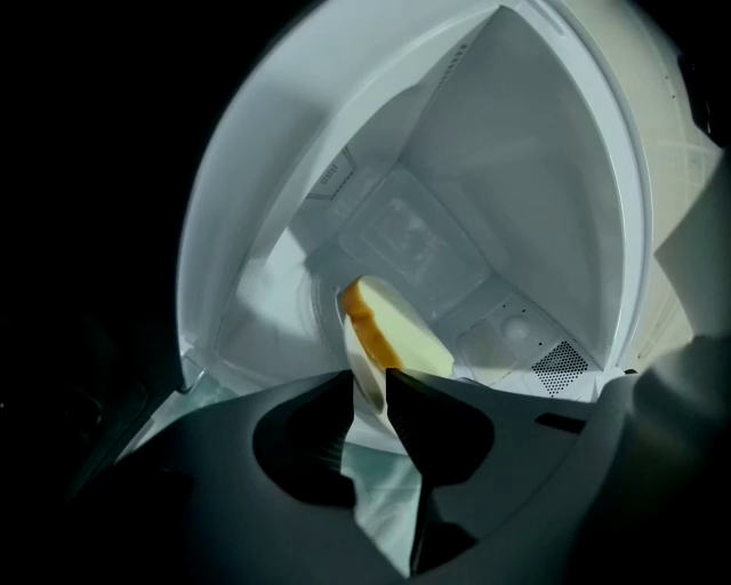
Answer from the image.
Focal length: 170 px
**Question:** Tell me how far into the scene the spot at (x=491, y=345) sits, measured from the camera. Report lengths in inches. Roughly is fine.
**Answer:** 9 in

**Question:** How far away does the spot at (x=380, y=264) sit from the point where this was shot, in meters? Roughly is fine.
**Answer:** 0.30 m

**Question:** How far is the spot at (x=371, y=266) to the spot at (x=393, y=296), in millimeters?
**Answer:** 149 mm

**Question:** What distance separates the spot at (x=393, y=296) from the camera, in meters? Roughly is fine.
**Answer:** 0.16 m

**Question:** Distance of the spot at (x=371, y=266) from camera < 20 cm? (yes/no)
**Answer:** no

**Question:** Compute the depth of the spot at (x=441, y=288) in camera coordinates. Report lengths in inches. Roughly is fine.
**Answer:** 13 in

